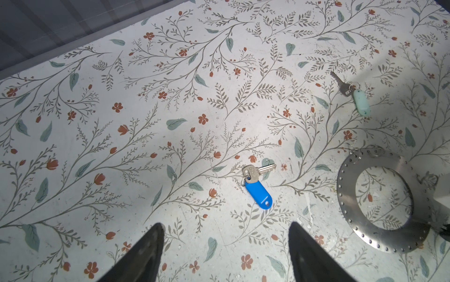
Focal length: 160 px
**Question:** Packing a shelf left to right in the order shown in the photo, does the mint-tagged key located at <362, 104> go in before or after the blue-tagged key located at <256, 189>?
**Answer:** after

**Question:** If you faced the camera, which of your ears, right or left, would be farther from the mint-tagged key located at <362, 104>?
**Answer:** right

**Question:** To approach the blue-tagged key located at <256, 189> from its side facing toward the gripper, should you come in from the left or right, in the camera's view?
**Answer:** left

